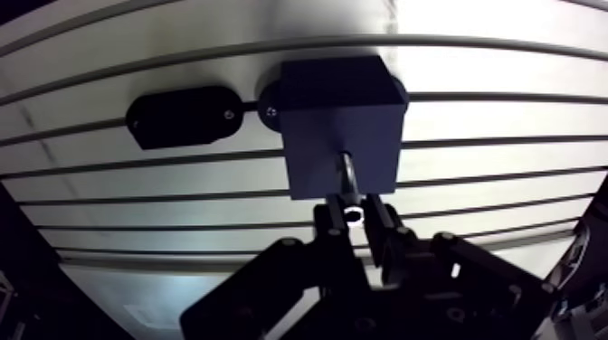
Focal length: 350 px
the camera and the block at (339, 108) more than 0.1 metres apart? Yes
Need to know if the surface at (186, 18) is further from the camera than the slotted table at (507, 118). No
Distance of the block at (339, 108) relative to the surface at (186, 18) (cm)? 12.9 centimetres
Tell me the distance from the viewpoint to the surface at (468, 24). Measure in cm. 21.8 centimetres
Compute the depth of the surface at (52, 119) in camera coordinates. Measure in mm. 279 millimetres
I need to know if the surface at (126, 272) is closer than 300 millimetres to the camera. No
